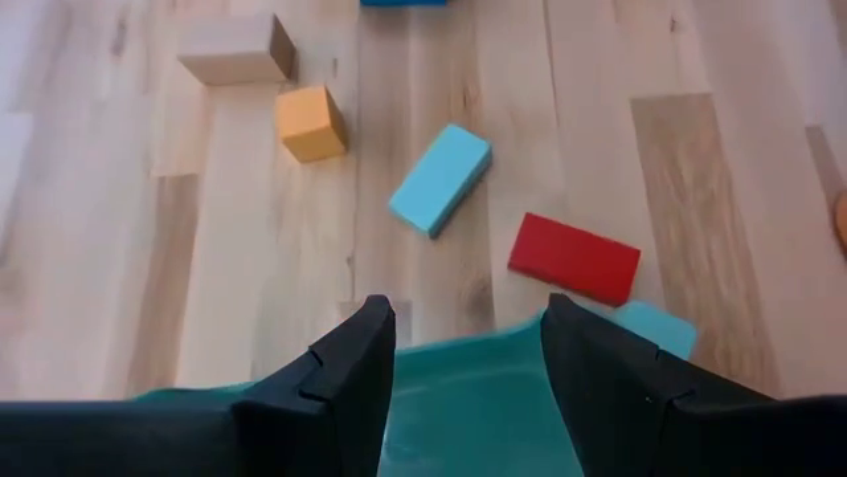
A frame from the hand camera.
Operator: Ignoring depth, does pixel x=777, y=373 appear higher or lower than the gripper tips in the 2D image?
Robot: lower
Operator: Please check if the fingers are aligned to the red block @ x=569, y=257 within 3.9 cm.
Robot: no
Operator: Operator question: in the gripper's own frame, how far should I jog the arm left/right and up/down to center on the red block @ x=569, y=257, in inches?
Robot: right: 2.4 in / down: 1.0 in
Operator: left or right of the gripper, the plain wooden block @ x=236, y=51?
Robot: left
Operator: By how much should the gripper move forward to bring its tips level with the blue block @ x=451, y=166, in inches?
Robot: 5.4 in
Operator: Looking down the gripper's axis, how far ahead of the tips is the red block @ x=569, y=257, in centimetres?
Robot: 10.3 cm
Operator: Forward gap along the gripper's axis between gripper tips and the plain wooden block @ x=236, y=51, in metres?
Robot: 0.182 m
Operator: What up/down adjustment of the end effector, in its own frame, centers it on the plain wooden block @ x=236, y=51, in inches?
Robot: up: 3.0 in
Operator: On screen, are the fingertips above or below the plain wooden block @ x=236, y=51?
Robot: below
